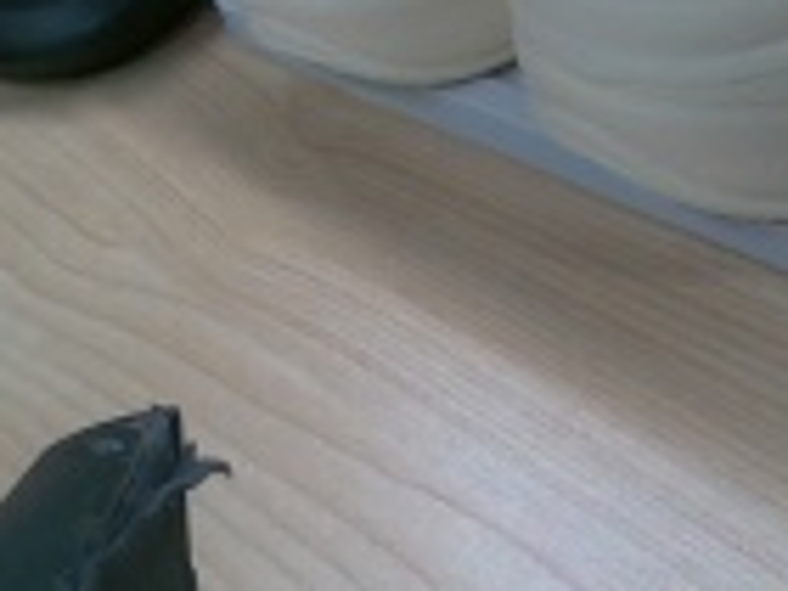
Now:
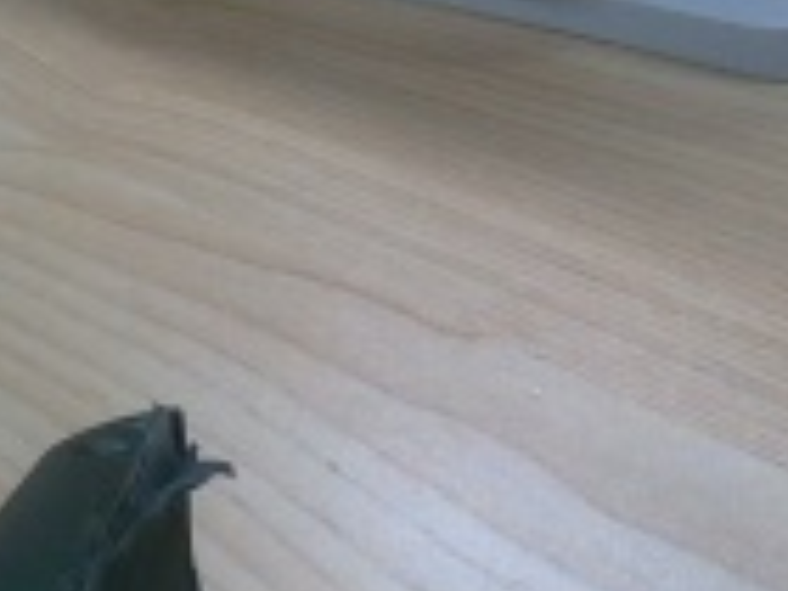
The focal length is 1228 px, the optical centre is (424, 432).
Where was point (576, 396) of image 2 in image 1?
out of view
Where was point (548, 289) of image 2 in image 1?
[700, 561]
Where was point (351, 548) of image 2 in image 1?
out of view
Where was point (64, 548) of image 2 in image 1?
on the gripper
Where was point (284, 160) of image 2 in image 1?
[426, 355]
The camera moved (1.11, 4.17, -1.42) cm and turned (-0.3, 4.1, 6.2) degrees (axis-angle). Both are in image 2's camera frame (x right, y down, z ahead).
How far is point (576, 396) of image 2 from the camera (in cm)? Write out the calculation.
Same point in image 1: out of view, so can't triangulate
Estimated depth ≈ 20.7 cm
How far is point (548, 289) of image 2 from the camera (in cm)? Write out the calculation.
Same point in image 1: (700, 561)
Lens distortion: small
With the camera's turn undone = (700, 561) rotated by (0.3, -4.1, -6.2) degrees = (621, 527)
Shift in y = 527 − 289 = 238 px
Pixels from centre = 527 − 432 = 95 px
Depth = (focal length × move down − pixels from centre × move ahead) / shift = (1228 × 4.17 − 95 × (-1.42)) / 238 = (5120.76 − (-134.9)) / 238 = 5255.66 / 238 = 22.1 cm
